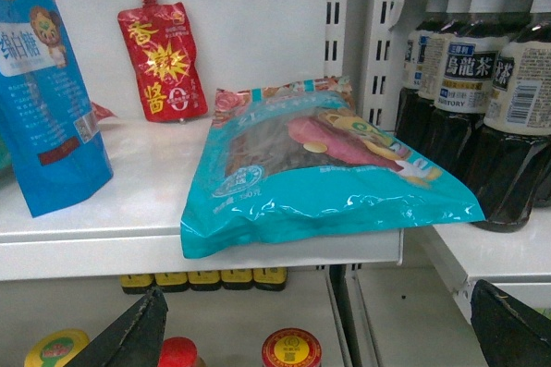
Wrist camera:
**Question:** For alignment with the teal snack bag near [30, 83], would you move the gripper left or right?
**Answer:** I'd say left.

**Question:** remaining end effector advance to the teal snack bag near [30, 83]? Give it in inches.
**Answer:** 8.5 inches.

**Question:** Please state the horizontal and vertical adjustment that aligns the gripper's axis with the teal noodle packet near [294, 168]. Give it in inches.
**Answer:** Shift 0.1 inches to the right and 1.4 inches down.

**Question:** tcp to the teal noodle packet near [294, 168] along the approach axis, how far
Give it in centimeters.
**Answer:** 18.4 centimeters along the approach axis.

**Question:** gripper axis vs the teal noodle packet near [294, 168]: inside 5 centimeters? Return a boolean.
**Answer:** true

